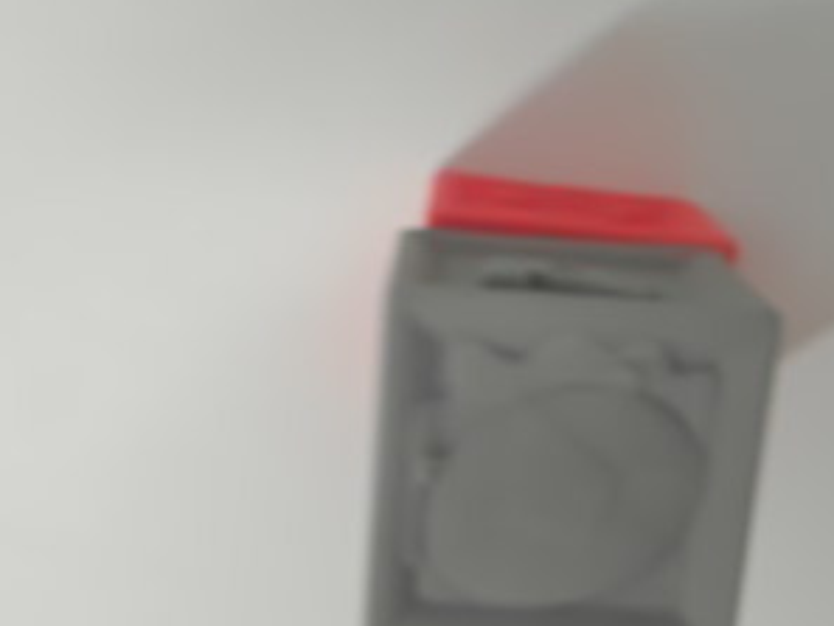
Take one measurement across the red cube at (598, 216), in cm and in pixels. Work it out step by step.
Actual size ≈ 5.5 cm
Endpoints: (430, 196), (725, 231)
Apparent size = √((725 - 430)² + (231 - 196)²) = 297 px
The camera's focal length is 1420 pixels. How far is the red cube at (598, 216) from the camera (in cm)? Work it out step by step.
Distance = focal length × actual size / apparent size = 1420 × 5.5 / 297 = 26.3 cm
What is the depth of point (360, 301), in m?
0.298
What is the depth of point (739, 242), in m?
0.294
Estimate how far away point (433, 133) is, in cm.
28.7
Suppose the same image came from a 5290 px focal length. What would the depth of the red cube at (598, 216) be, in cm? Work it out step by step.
Distance = focal length × actual size / apparent size = 5290 × 5.5 / 297 = 98.0 cm
